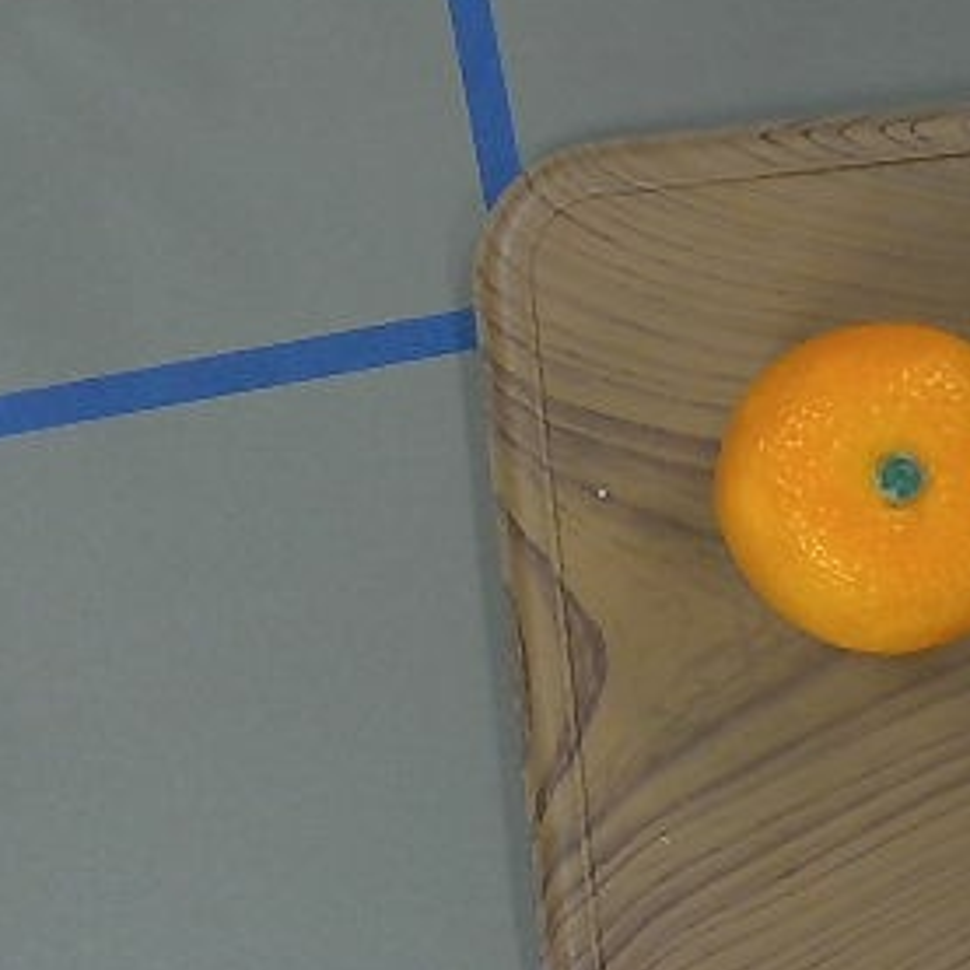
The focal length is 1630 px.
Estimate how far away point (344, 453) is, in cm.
39.4
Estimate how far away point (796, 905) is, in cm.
37.3
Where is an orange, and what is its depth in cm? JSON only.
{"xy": [884, 470], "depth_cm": 32.8}
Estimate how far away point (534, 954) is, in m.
0.38
